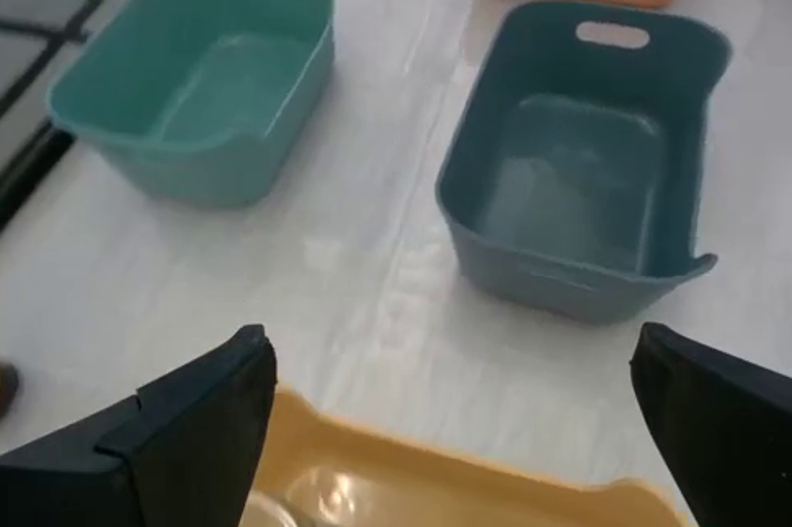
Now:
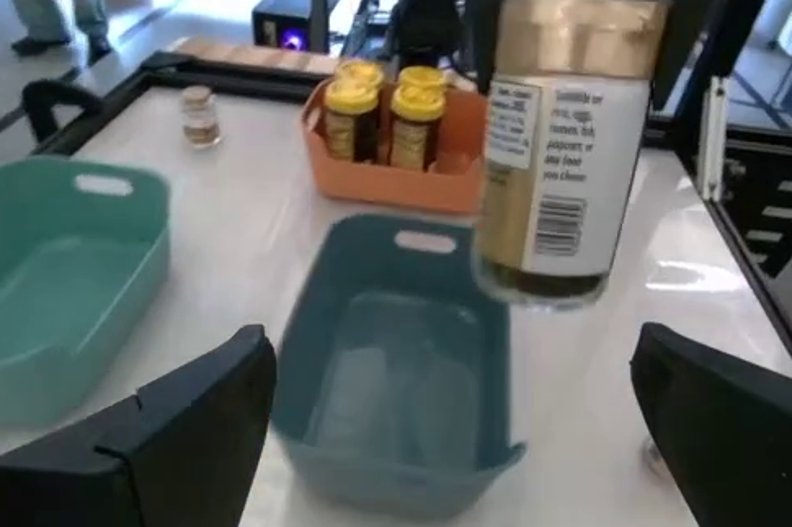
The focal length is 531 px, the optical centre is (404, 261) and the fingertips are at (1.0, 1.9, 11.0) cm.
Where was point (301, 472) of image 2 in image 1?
[463, 259]
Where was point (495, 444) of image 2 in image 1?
[672, 256]
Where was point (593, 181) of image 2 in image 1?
out of view
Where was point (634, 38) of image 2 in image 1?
out of view
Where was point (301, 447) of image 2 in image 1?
[468, 235]
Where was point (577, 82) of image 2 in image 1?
out of view
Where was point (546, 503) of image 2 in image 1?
[721, 322]
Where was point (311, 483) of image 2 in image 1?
[471, 272]
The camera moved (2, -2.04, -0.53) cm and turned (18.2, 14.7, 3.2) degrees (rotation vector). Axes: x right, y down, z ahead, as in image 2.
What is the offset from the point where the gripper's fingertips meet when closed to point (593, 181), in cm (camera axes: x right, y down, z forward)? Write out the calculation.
Same point in image 1: out of view, so can't triangulate
Depth ≈ 18.8 cm
Right of the camera = (x − centre x) × depth / focal length = (593 − 404) × 18.8 / 531 = 6.7 cm
Down from the camera = (y − centre y) × depth / focal length = (181 − 261) × 18.8 / 531 = -2.8 cm
From the fingertips = (right, down, depth) − fingertips = (6.7, -2.8, 18.8) − (1.0, 1.9, 11.0) = (5.7, -4.7, 7.8) cm
Between the fingers? no
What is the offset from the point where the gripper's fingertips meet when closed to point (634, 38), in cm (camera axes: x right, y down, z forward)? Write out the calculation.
Same point in image 1: out of view, so can't triangulate
Depth ≈ 16.8 cm
Right of the camera = (x − centre x) × depth / focal length = (634 − 404) × 16.8 / 531 = 7.3 cm
Down from the camera = (y − centre y) × depth / focal length = (38 − 261) × 16.8 / 531 = -7.1 cm
From the fingertips = (right, down, depth) − fingertips = (7.3, -7.1, 16.8) − (1.0, 1.9, 11.0) = (6.3, -9.0, 5.8) cm
Between the fingers? no
